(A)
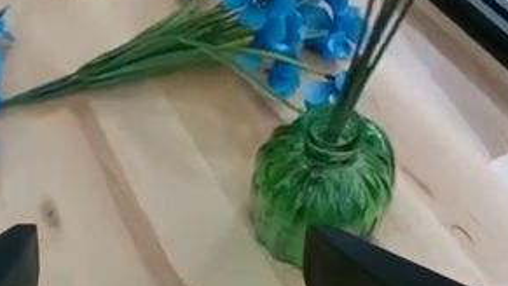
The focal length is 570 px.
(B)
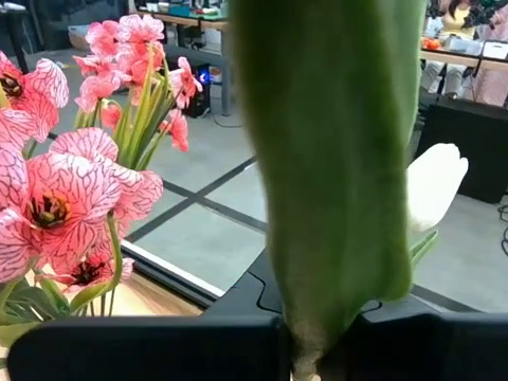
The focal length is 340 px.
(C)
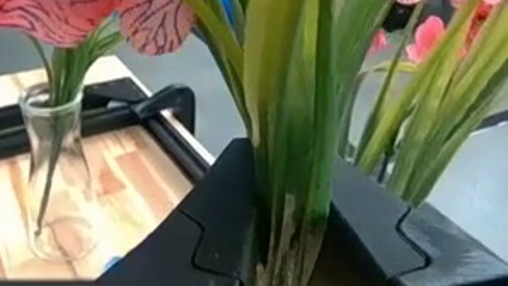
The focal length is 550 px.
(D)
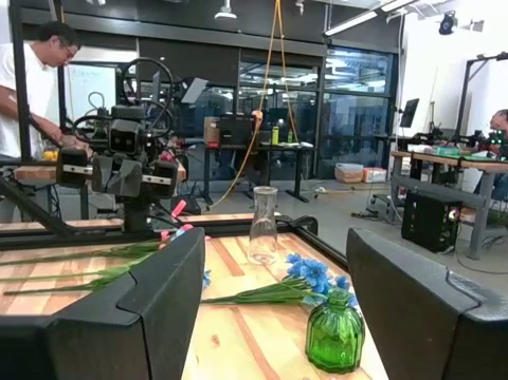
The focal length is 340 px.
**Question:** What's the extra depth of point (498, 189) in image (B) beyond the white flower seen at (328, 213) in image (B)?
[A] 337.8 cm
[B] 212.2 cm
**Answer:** [B] 212.2 cm

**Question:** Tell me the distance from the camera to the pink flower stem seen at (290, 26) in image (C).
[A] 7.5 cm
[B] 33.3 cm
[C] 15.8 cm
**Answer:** [A] 7.5 cm

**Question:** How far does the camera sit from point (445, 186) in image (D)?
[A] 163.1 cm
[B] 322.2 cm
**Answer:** [B] 322.2 cm

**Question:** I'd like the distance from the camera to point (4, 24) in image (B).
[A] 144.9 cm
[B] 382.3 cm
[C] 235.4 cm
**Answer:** [B] 382.3 cm

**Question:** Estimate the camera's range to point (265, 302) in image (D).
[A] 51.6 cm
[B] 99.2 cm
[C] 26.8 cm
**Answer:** [A] 51.6 cm

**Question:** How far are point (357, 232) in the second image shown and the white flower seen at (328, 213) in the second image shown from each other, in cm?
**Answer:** 0.7 cm.

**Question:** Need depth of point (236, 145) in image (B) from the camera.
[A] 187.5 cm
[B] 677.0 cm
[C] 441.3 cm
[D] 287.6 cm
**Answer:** [D] 287.6 cm

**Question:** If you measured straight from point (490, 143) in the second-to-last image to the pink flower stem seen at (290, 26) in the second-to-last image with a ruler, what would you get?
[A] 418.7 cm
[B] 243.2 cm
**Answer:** [B] 243.2 cm

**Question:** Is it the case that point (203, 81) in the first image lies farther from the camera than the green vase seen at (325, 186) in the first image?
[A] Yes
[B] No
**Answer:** [A] Yes

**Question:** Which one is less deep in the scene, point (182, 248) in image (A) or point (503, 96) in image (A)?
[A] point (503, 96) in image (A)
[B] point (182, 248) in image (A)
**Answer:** [B] point (182, 248) in image (A)

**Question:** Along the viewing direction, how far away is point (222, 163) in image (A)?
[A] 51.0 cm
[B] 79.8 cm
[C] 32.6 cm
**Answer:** [C] 32.6 cm

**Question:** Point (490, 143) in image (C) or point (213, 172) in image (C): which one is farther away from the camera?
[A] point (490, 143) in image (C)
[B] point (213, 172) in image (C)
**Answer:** [A] point (490, 143) in image (C)

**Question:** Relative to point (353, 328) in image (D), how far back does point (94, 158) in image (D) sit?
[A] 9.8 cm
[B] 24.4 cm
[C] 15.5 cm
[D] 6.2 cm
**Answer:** [C] 15.5 cm

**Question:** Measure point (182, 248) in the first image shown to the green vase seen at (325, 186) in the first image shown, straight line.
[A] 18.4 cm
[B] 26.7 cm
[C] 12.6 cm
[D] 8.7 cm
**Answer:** [D] 8.7 cm

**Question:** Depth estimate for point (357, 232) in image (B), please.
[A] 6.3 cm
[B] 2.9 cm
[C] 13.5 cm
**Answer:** [A] 6.3 cm

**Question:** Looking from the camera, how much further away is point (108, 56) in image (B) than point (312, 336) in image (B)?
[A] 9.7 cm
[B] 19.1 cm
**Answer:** [B] 19.1 cm

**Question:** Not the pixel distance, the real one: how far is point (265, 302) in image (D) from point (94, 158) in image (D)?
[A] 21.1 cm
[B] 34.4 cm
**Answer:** [B] 34.4 cm

